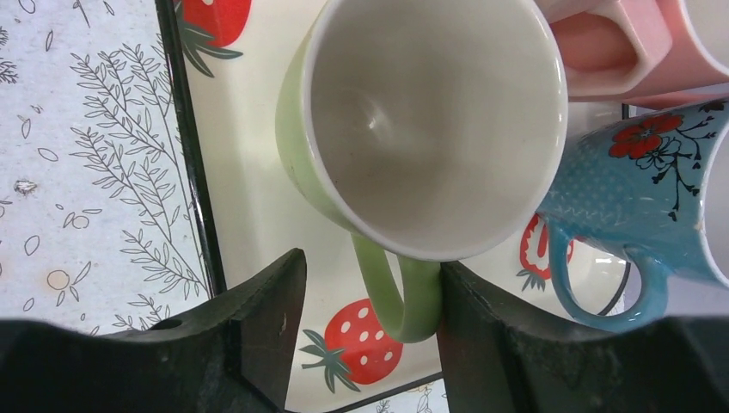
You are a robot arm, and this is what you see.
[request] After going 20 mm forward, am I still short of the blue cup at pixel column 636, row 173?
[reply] yes
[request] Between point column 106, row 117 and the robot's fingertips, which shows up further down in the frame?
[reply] the robot's fingertips
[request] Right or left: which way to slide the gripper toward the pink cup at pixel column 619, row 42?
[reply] right
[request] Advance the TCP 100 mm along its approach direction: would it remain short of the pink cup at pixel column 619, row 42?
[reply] no
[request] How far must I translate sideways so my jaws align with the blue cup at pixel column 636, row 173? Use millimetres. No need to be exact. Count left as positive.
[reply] -115
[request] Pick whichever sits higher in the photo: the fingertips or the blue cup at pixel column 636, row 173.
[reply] the blue cup at pixel column 636, row 173
